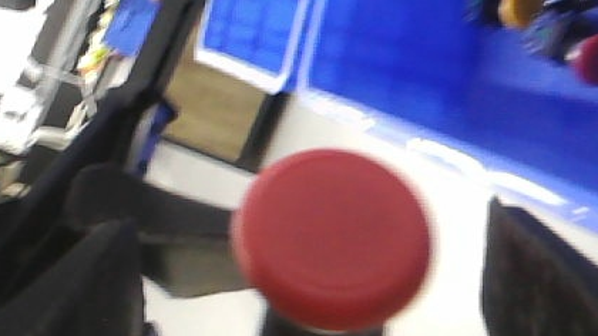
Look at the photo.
(1) Do you know how wide the red button at (332,239) is? Answer in centimetres.
Solution: 3.2 cm
(2) Compare the yellow button at (521,4) with the red button at (332,239): which one is closer to the camera?
Solution: the red button
(3) What's the distance between the red button at (332,239) and the yellow button at (521,4)? Answer in centimetres.
Solution: 48.8 cm
